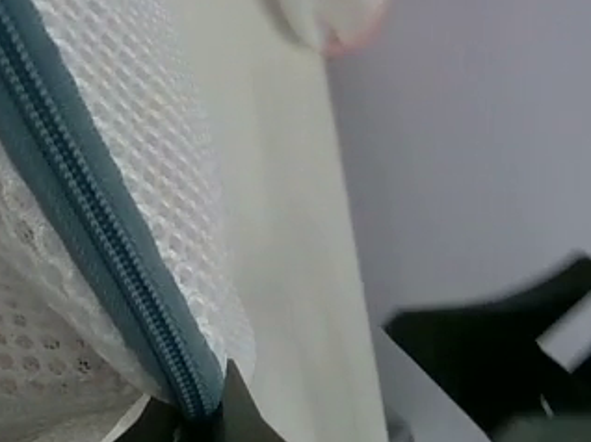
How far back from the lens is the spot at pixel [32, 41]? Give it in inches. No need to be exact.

3 in

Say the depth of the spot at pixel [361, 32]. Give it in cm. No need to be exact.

60 cm

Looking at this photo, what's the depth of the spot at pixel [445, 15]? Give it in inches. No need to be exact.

29 in

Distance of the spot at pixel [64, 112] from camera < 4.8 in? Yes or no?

yes

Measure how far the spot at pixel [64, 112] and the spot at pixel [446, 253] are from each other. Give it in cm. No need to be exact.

69 cm

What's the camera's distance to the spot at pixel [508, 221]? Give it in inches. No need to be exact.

29 in

